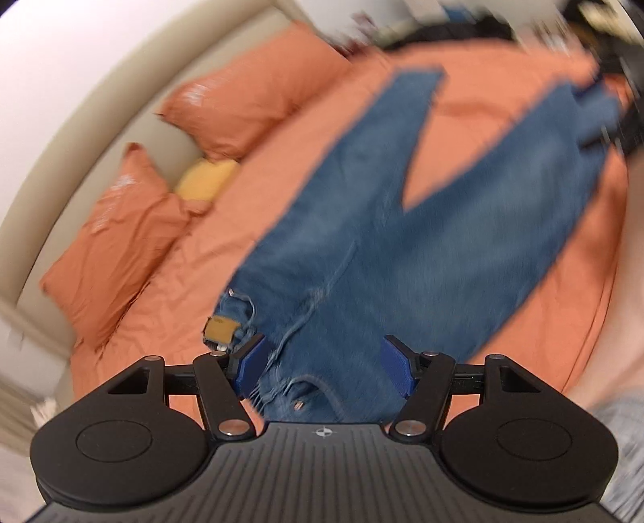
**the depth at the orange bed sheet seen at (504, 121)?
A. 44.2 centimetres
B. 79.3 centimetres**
A. 44.2 centimetres

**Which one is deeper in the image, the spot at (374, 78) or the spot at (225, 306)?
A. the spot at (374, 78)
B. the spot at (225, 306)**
A. the spot at (374, 78)

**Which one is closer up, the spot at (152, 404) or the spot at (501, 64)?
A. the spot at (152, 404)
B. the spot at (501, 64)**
A. the spot at (152, 404)

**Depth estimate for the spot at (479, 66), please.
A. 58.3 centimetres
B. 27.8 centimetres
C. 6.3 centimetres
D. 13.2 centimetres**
A. 58.3 centimetres

